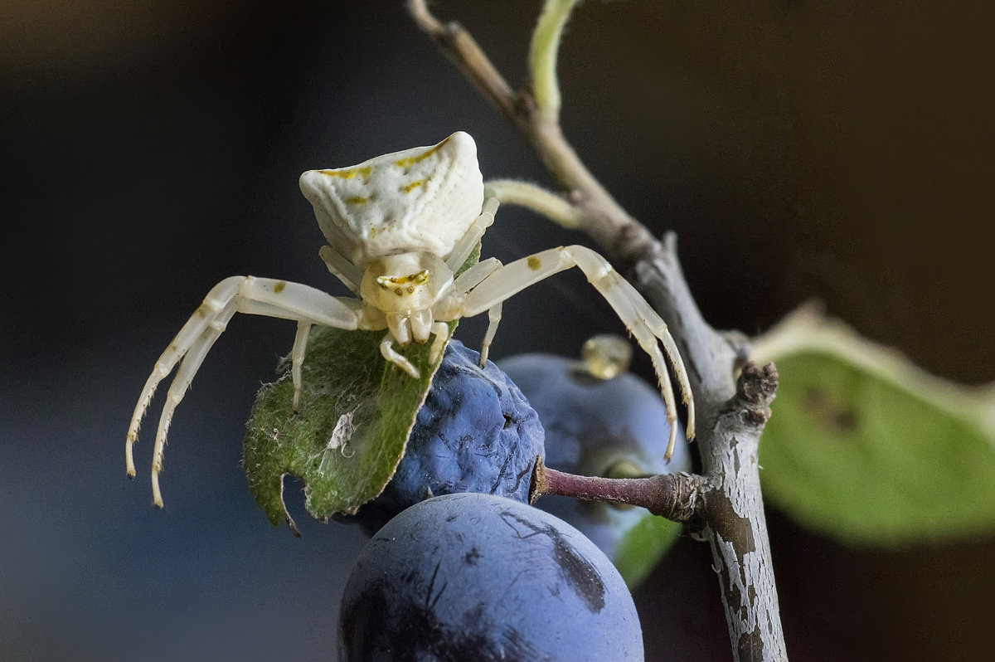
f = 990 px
the sloe fruit @ (464, 440) distance from lens (cm): 3.6
spatial distance the sloe fruit @ (464, 440) to the white crab spider @ (400, 275) (cm): 0.7
